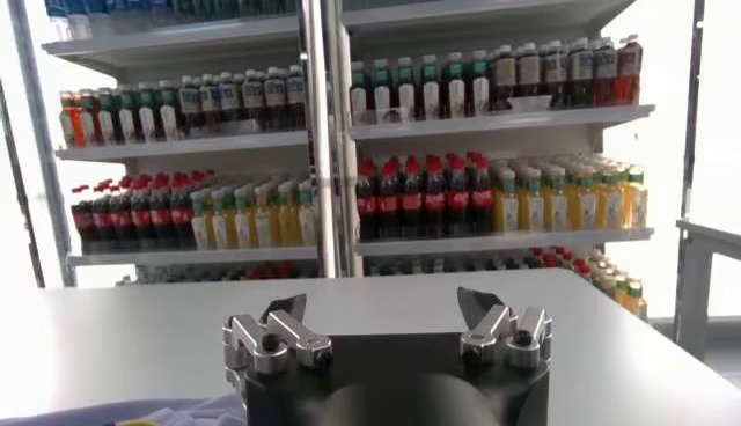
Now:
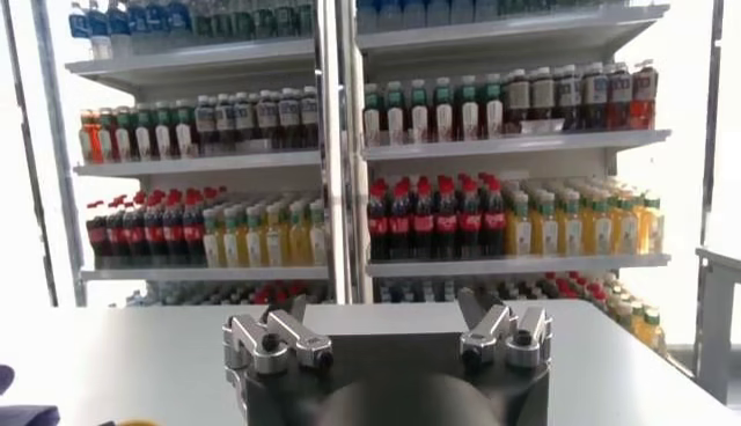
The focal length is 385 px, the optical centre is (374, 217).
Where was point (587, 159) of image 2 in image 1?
[573, 136]
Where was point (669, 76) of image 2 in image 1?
[653, 51]
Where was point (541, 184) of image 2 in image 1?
[527, 161]
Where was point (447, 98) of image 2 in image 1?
[434, 76]
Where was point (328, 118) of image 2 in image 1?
[314, 98]
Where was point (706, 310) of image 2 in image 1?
[686, 282]
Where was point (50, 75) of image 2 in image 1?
[27, 57]
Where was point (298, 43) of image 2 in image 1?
[282, 21]
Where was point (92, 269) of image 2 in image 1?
[79, 254]
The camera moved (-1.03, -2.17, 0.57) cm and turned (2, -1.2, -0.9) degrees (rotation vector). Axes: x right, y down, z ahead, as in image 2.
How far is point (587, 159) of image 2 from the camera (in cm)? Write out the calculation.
Same point in image 1: (573, 136)
Lens distortion: small
Corrected for the turn = (573, 136) rotated by (-2, 1.2, 0.9) degrees = (583, 152)
Disparity in y = 152 - 159 = -7 px, too small to triangulate
Depth ≈ 143.0 cm
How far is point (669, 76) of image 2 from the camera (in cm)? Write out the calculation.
Same point in image 1: (653, 51)
Lens distortion: small
Corrected for the turn = (653, 51) rotated by (-2, 1.2, 0.9) degrees = (664, 69)
Disparity in y = 69 - 76 = -7 px, too small to triangulate
Depth ≈ 139.0 cm
